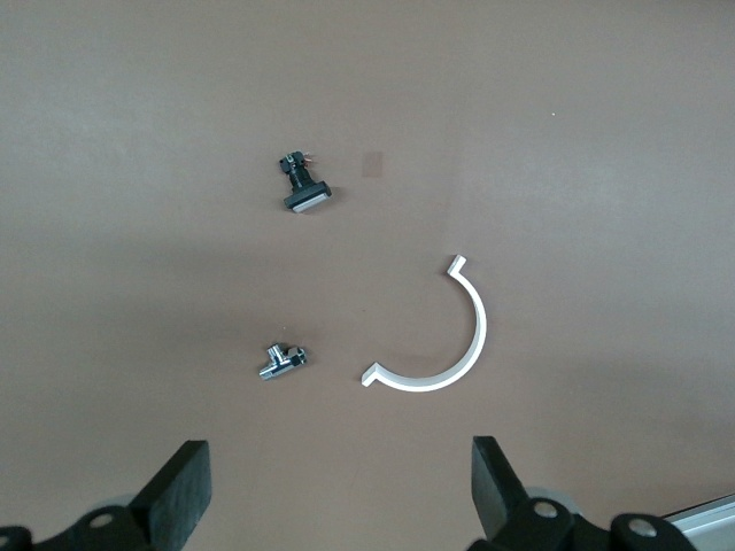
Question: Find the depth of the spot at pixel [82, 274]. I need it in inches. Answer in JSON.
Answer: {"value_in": 21.3}

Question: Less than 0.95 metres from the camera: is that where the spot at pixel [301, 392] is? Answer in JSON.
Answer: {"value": true}

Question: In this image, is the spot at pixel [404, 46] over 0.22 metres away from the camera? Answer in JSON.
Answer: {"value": true}

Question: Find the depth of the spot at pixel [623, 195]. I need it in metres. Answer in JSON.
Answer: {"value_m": 0.515}

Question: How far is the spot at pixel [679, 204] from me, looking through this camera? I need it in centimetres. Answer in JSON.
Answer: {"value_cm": 51.6}

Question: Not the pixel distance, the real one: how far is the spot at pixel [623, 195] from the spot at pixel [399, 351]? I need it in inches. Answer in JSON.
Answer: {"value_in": 12.7}

